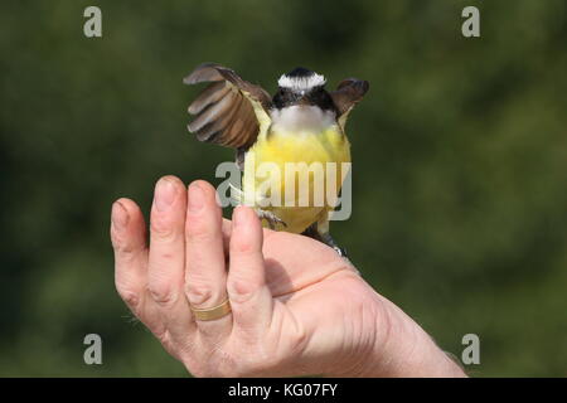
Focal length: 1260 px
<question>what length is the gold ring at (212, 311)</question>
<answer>1.8 centimetres.</answer>
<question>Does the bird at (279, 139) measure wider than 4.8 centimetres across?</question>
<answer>Yes.</answer>
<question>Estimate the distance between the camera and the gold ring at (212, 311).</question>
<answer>59.8 centimetres.</answer>
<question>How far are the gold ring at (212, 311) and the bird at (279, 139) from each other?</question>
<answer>24.9 centimetres.</answer>
